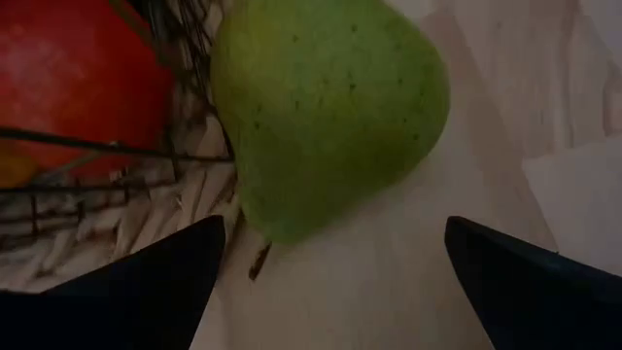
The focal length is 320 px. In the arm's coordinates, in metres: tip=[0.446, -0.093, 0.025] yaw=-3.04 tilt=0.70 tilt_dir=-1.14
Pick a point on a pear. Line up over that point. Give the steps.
Pear: at (326, 107)
Where the gripper would land: (353, 240)
Gap right in the image ~ 0.002 m
Gap up in the image ~ 0.033 m
Image right, in the arm's axes = (cos(yaw), sin(yaw)) = (cos(-3.04), sin(-3.04)) = (-0.995, -0.101)
Image up, in the arm's axes = (-sin(yaw), cos(yaw)) = (0.101, -0.995)
Move = gap right * image right + gap up * image up = 0.002 * (-0.995, -0.101) + 0.033 * (0.101, -0.995) = (0.001, -0.033) m
New position = tip + move = (0.446, -0.093) + (0.001, -0.033) = (0.447, -0.126) m
Length of the move = sqrt(0.001**2 + (-0.033)**2) = 0.033 m
Lined up before moving (within 0.02 m)? 0.033 >= 0.02, so no
